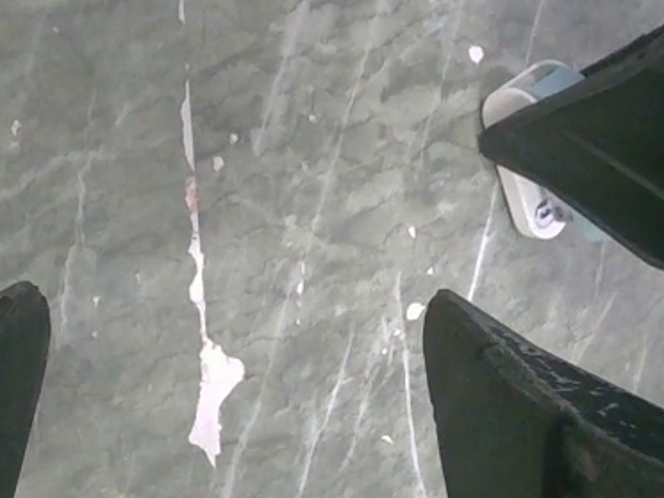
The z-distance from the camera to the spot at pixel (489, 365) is 10.9cm.
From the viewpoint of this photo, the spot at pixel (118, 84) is 20.1cm away.
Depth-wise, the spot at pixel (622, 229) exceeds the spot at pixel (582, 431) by 16.1cm.
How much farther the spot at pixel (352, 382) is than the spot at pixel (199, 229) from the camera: 4.5cm.
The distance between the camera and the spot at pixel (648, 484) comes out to 6.7cm.
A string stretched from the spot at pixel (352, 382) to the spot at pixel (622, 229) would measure 10.0cm.
